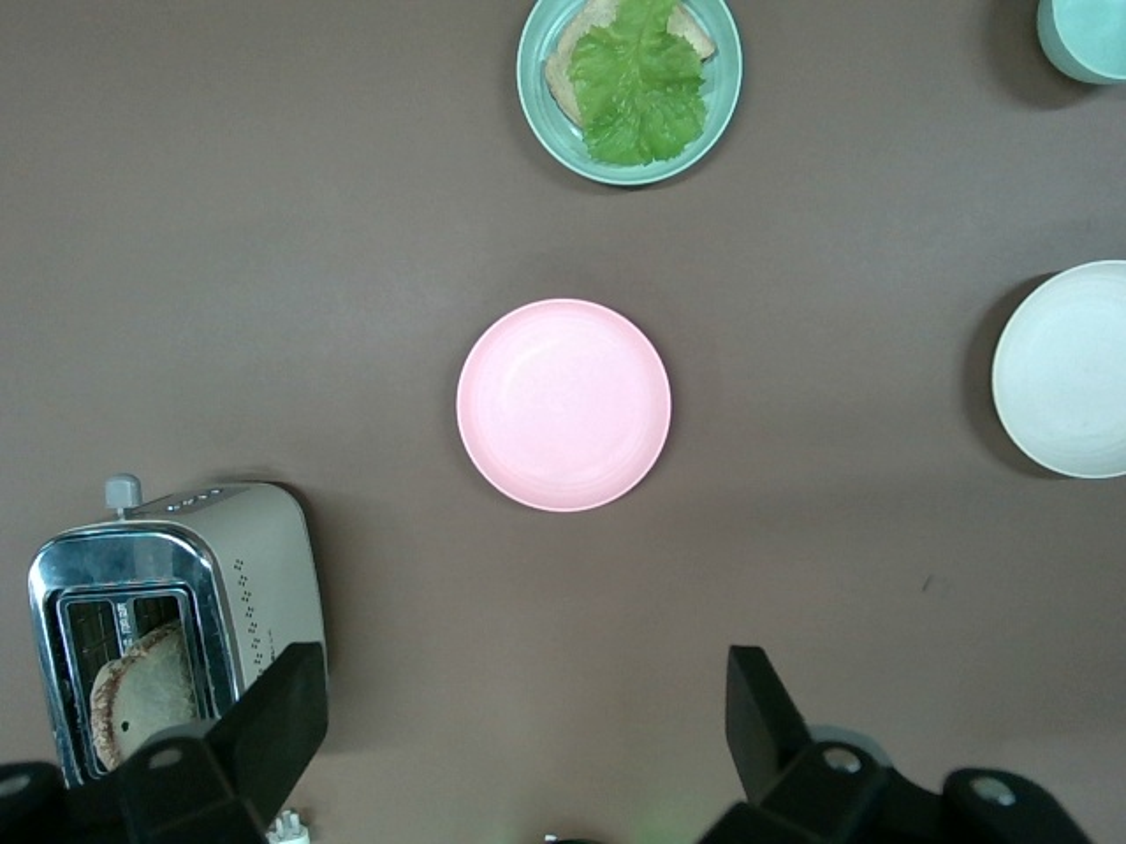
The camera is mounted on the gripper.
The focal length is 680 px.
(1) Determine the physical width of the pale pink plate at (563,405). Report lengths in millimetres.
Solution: 202 mm
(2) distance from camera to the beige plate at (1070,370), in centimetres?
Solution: 61.6 cm
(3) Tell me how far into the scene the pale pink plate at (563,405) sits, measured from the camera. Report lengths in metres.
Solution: 0.658 m
